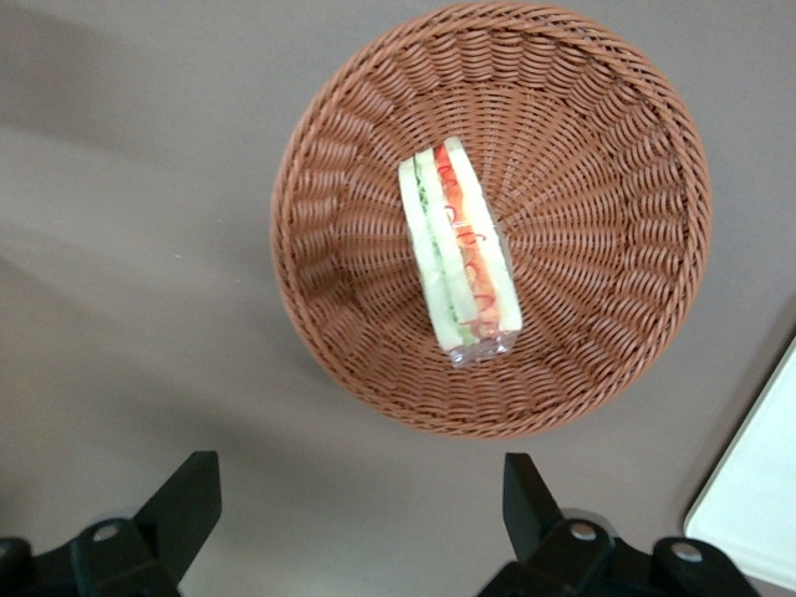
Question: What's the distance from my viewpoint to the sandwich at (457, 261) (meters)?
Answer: 0.285 meters

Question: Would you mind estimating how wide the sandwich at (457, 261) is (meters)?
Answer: 0.053 meters

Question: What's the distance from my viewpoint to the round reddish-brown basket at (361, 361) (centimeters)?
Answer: 36.8 centimeters

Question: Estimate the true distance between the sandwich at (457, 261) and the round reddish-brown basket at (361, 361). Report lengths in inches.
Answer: 4.9 inches

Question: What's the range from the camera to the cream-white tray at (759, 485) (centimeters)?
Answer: 41.6 centimeters

